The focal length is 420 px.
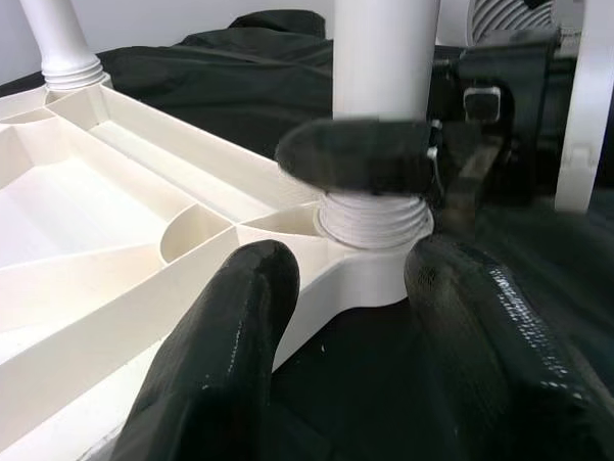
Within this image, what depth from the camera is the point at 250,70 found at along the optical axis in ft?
1.435

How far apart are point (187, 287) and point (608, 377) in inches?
6.76

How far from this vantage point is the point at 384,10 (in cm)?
12.3

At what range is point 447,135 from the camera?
0.131 metres

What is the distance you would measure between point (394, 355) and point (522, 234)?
11.0 cm

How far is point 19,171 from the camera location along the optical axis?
0.299 metres

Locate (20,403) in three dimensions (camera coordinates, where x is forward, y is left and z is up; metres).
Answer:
(0.141, 0.096, -0.058)

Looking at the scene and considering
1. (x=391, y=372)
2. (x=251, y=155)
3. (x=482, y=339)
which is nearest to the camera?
(x=482, y=339)

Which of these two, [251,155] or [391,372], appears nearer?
[391,372]

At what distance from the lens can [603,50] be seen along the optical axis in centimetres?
11.1

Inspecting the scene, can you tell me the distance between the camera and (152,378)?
62 millimetres

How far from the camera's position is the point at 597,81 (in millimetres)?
113

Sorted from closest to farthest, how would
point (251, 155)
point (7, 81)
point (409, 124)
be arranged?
point (409, 124)
point (251, 155)
point (7, 81)

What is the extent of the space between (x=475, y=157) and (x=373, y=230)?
5.0cm

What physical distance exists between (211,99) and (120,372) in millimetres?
292

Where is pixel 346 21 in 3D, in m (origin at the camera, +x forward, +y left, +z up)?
(0.132, -0.013, 0.067)

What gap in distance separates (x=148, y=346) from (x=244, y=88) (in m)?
0.301

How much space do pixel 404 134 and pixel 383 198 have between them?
37mm

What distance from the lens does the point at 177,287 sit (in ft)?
0.561

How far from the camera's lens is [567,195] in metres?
0.128

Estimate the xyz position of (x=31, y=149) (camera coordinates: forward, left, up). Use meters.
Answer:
(0.303, 0.200, 0.059)

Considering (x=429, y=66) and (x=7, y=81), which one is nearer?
(x=429, y=66)
